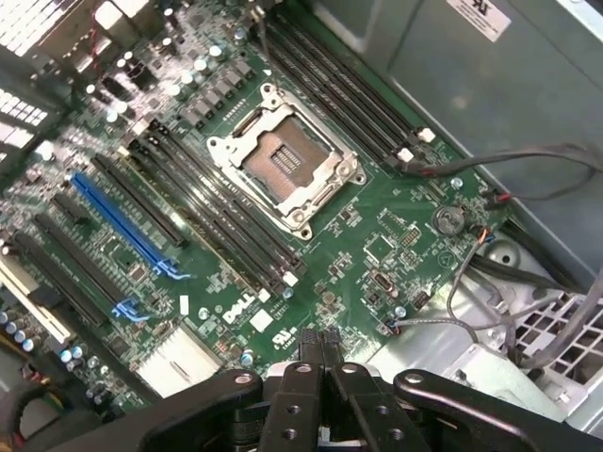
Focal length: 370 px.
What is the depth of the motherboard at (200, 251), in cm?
27.0
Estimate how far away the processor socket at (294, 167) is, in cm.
26.7
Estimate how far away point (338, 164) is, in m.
0.266
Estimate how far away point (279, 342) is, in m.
0.267
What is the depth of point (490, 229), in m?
0.268
